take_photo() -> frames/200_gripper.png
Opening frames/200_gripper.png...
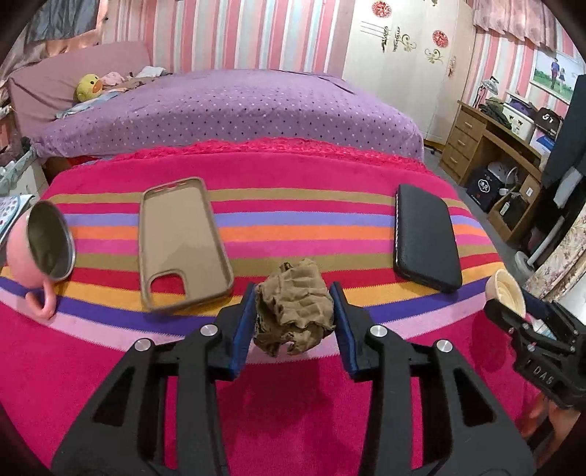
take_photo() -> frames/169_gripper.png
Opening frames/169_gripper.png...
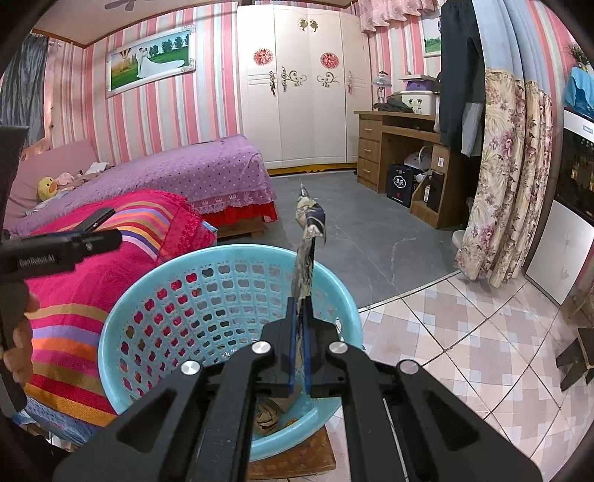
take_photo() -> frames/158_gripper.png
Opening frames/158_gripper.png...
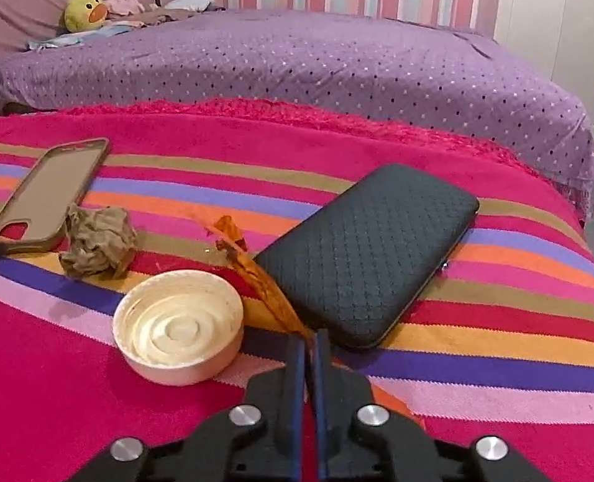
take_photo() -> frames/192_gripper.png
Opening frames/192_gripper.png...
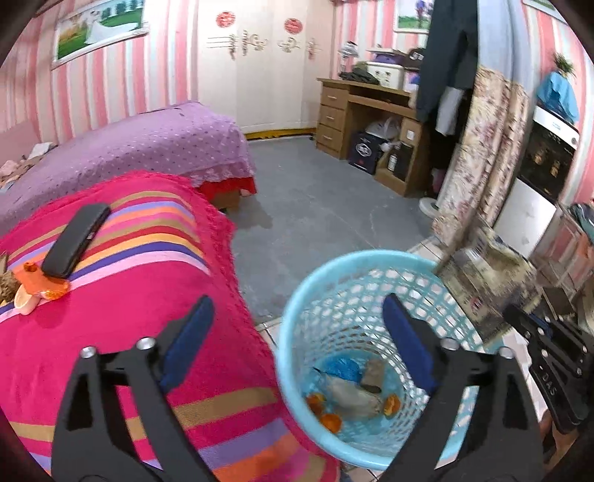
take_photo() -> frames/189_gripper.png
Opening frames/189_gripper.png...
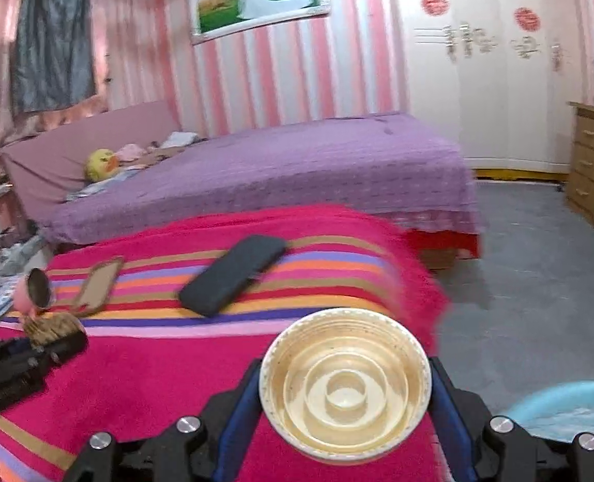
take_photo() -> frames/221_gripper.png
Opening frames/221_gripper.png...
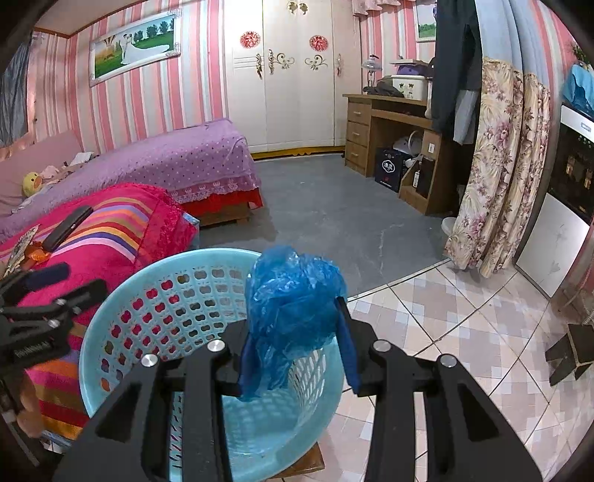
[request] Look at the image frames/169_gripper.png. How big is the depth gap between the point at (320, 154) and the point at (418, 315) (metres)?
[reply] 1.783
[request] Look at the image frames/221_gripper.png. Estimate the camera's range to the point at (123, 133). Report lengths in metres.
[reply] 2.091
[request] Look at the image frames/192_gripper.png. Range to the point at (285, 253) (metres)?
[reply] 1.005
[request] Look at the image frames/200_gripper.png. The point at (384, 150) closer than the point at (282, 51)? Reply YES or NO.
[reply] YES
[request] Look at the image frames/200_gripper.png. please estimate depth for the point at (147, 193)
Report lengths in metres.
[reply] 0.214
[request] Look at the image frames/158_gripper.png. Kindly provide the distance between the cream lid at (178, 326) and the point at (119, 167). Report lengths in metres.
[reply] 0.192
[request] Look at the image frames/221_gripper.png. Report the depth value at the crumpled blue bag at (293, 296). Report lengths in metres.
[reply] 0.094
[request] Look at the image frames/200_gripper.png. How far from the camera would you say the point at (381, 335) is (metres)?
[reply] 0.070
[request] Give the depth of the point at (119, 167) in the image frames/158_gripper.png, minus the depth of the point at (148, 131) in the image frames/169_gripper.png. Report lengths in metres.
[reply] -1.999
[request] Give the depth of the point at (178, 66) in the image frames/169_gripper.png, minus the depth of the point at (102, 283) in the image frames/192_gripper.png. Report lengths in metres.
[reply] 1.782
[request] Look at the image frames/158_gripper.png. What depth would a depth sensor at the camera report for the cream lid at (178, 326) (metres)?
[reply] 0.171
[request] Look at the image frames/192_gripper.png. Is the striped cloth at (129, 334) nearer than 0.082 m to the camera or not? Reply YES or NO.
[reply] NO
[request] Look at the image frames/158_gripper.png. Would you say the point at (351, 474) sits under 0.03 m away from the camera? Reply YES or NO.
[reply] NO
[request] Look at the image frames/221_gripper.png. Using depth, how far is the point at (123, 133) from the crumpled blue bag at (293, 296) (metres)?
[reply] 3.367
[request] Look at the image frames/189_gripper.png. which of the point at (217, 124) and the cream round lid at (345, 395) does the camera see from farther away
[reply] point at (217, 124)
